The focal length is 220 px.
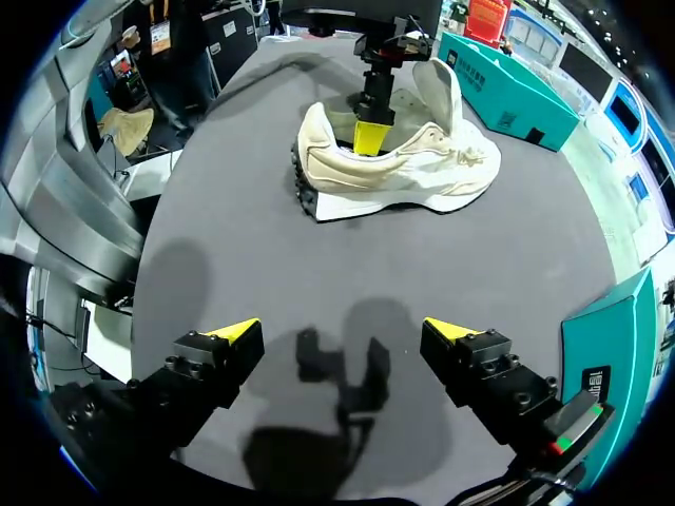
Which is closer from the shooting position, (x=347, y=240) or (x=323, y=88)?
(x=347, y=240)

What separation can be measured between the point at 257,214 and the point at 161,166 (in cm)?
71.9

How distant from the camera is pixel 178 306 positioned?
20.7cm

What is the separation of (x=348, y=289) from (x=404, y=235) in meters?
0.09

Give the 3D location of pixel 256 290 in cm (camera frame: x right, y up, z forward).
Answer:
(-9.1, -5.1, 22.1)

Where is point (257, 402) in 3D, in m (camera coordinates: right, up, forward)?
(-0.085, -0.160, 0.171)

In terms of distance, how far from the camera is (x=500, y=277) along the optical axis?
0.23 m

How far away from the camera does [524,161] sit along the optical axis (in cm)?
32.5

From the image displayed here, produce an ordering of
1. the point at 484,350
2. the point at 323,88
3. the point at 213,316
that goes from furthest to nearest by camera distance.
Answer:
the point at 323,88 > the point at 213,316 > the point at 484,350

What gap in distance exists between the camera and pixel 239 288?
22.1 cm

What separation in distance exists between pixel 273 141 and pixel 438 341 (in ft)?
1.12

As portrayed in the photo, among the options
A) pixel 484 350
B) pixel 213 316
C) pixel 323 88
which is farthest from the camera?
pixel 323 88

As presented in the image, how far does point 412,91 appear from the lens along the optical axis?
404 millimetres

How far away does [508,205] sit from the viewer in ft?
0.90

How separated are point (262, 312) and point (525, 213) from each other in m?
0.40

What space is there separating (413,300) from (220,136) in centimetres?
40.5

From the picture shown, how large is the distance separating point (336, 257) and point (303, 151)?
115 mm

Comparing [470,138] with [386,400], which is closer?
[386,400]

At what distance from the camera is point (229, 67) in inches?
53.49

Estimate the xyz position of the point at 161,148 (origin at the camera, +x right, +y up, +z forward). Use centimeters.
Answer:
(-157.8, 82.8, 134.7)

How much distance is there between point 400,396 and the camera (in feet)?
0.58

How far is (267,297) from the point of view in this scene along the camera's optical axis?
0.717 ft

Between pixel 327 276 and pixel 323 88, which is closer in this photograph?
pixel 327 276
